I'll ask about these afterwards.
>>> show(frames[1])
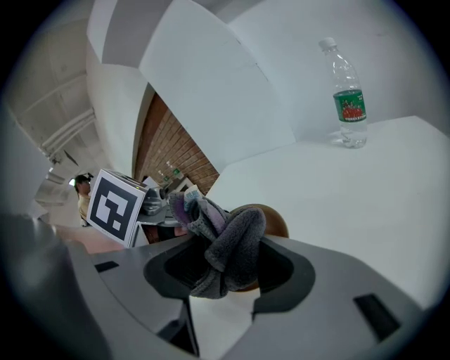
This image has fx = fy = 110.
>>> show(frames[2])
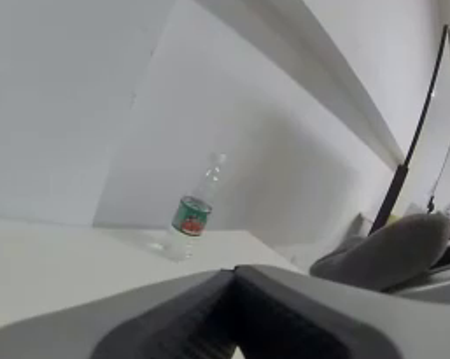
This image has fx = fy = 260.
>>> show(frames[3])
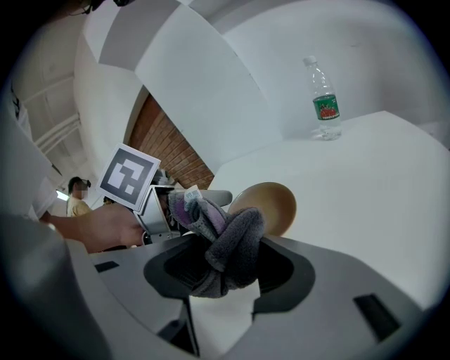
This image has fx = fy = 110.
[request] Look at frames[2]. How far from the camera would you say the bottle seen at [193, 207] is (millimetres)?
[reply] 491 millimeters
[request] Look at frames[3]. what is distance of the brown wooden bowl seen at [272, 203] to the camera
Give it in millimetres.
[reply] 183 millimeters
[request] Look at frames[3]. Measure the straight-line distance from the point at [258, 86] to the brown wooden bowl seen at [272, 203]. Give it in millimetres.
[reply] 366 millimeters
